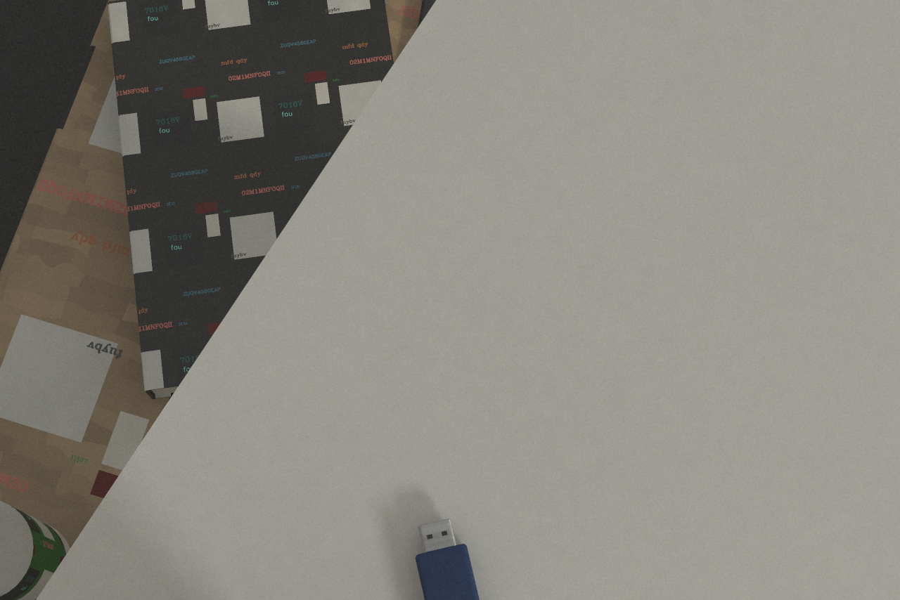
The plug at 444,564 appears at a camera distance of 14.8 inches.
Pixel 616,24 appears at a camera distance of 16.6 inches.
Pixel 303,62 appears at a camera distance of 36.1 inches.
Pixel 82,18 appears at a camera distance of 64.6 inches.
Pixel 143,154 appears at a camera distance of 35.5 inches.
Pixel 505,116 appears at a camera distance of 16.3 inches.
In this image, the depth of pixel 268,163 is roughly 35.5 inches.
